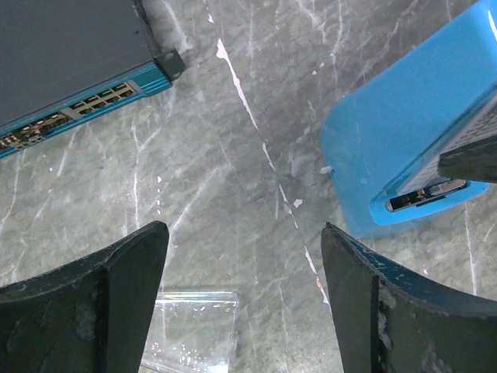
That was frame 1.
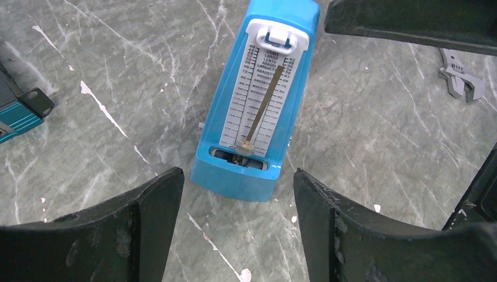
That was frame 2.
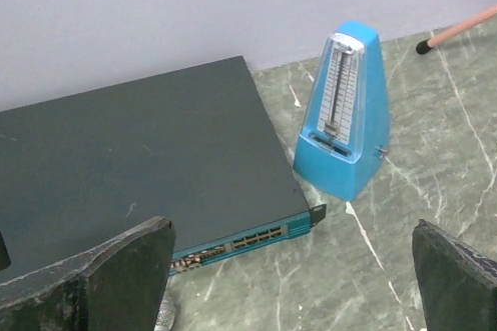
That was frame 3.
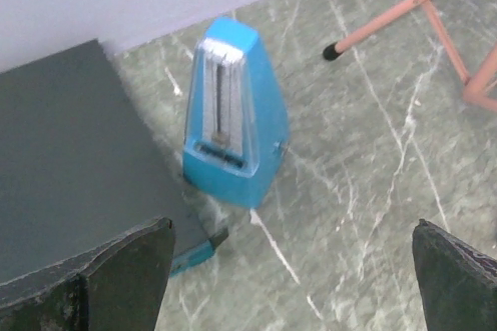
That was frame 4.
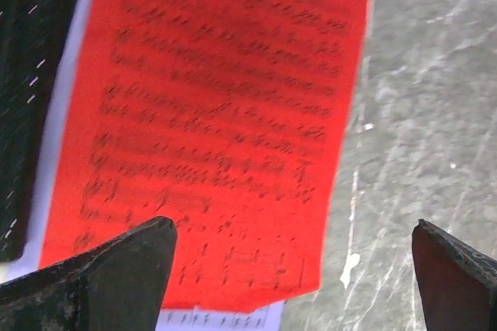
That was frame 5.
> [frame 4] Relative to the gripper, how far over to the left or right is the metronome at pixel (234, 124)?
2.5in to the left, roughly.
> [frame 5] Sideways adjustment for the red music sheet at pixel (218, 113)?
Probably 2.6in to the left.
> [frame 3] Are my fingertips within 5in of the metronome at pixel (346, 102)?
No.
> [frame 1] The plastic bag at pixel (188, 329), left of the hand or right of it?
Confirmed: left.
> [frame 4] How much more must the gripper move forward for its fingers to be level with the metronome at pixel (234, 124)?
Approximately 7.8in.
